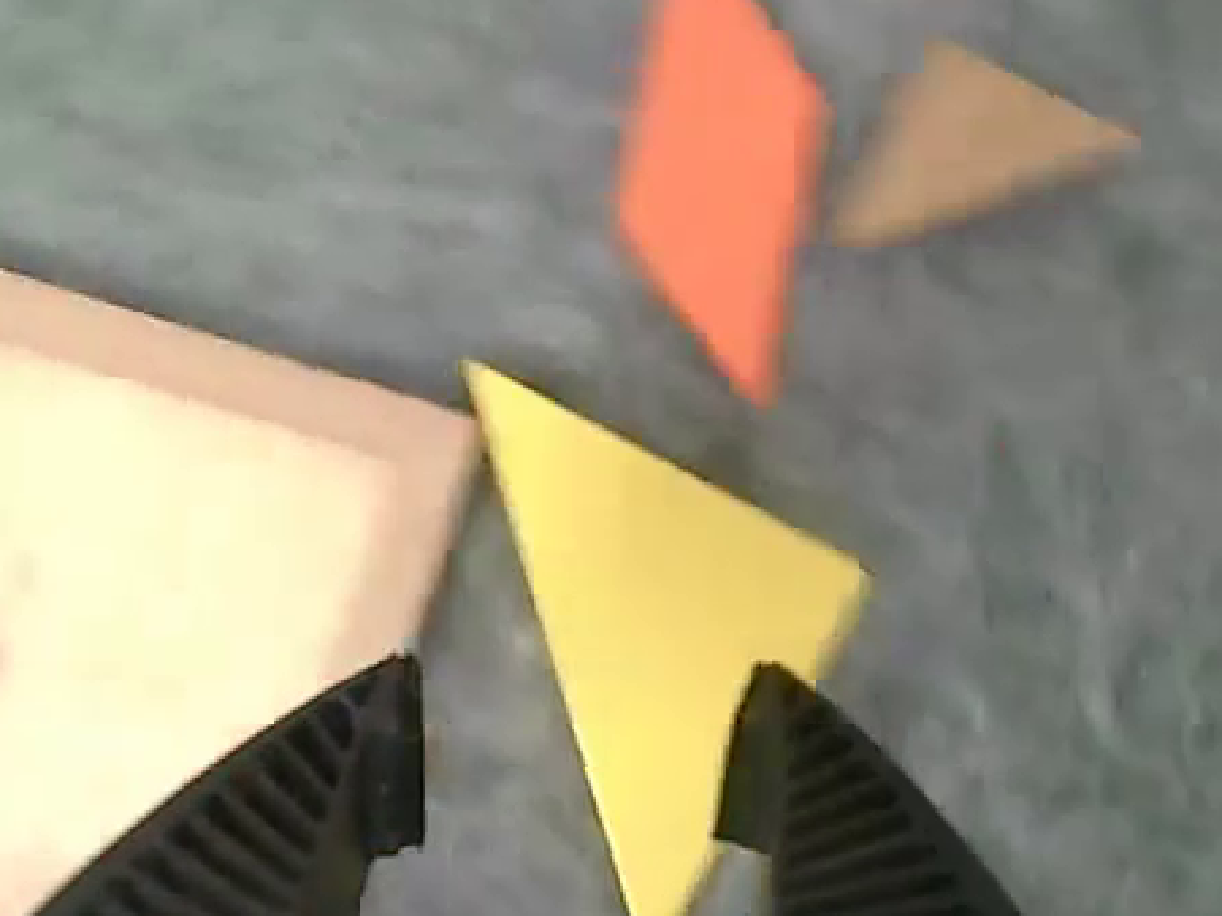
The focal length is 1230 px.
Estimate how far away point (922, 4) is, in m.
0.193
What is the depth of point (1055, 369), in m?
0.193
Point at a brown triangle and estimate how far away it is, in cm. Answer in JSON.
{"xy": [960, 142], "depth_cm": 19.1}
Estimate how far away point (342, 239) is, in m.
0.193
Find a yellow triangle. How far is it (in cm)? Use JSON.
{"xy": [665, 602], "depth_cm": 18.5}
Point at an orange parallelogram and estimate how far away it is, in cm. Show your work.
Position in the image: (722, 147)
Endpoints: (625, 144), (819, 180)
Apparent size = √((819 − 625)² + (180 − 144)²) = 197 px
True size ≈ 3.1 cm
Depth = focal length × true size ÷ apparent size = 1230 × 3.1 ÷ 197 = 19.4 cm
